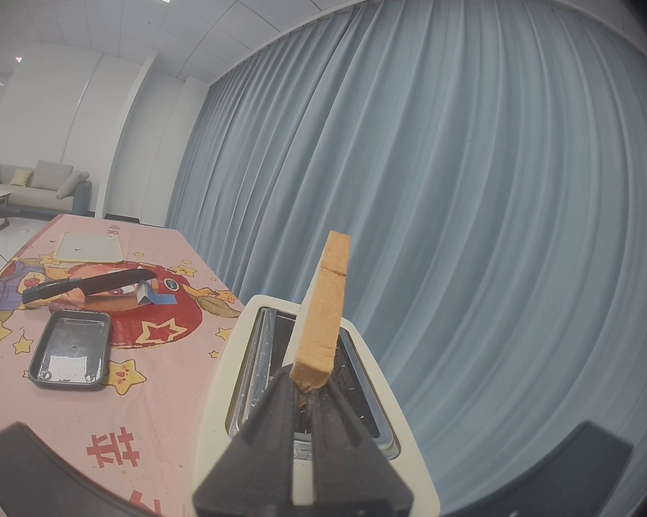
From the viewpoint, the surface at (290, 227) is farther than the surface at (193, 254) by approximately 40.9 cm.
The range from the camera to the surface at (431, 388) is 62.7 cm.
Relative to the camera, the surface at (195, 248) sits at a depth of 194.9 cm.
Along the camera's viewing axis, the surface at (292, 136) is 116.8 cm out.
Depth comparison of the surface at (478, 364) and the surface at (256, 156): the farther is the surface at (256, 156).
